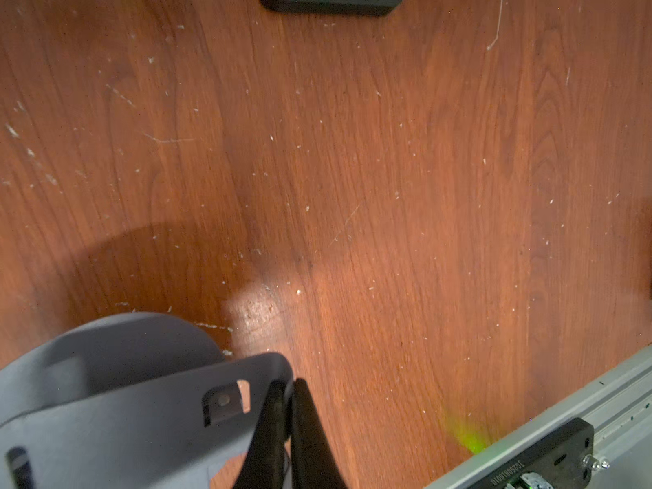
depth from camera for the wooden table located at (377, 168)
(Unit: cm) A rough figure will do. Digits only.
16
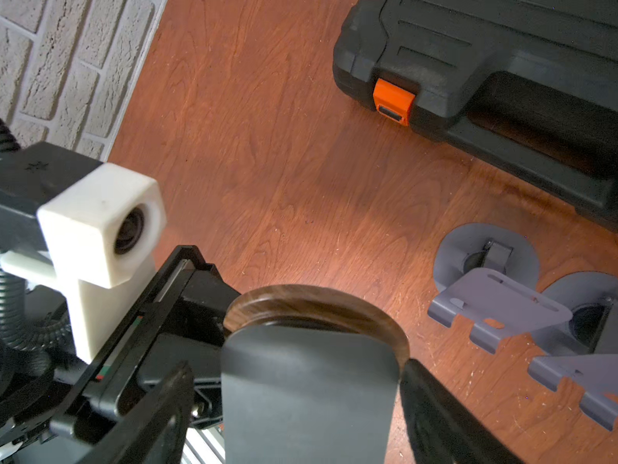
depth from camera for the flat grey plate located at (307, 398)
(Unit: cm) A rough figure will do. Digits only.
9
